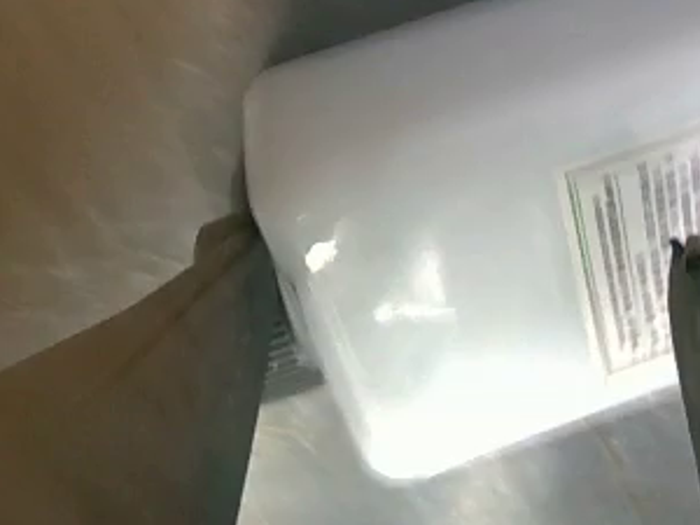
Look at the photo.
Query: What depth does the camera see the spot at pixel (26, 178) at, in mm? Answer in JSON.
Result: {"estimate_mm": 182}
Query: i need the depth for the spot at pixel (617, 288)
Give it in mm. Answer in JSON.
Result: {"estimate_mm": 157}
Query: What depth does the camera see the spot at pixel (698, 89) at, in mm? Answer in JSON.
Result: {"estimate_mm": 140}
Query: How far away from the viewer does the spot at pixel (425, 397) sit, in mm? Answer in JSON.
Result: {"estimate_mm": 164}
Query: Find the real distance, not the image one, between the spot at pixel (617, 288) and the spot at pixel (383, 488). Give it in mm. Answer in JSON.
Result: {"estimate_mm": 111}
